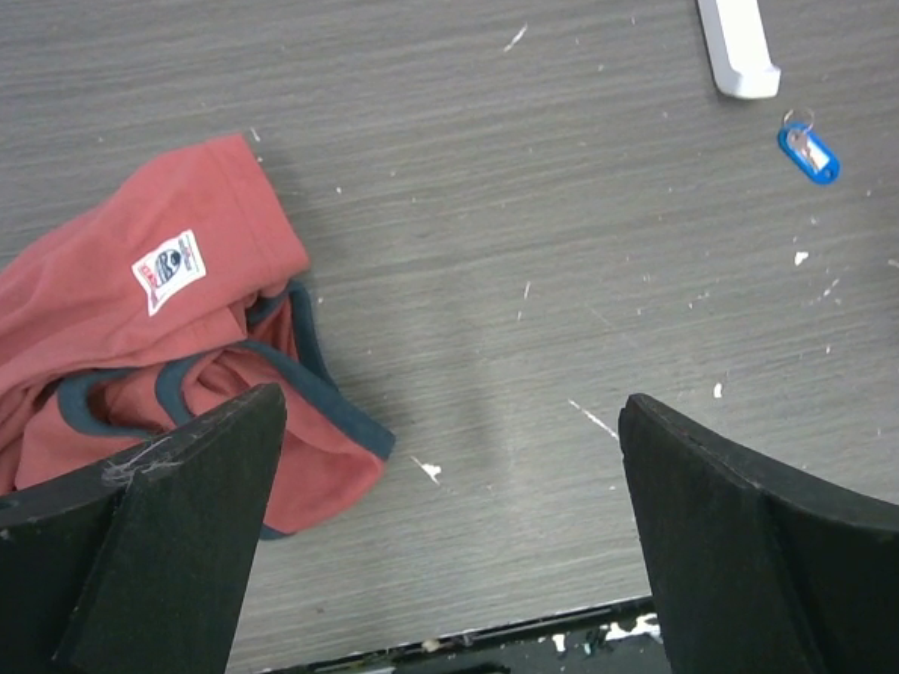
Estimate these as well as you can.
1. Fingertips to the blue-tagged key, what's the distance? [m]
About 0.368 meters from the blue-tagged key.
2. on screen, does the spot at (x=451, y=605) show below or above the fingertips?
The spot at (x=451, y=605) appears below the fingertips in the picture.
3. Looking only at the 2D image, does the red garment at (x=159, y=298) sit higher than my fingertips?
Yes.
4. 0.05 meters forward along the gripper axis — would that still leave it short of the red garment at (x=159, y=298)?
yes
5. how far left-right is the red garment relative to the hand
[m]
My estimate is 0.158 meters left.
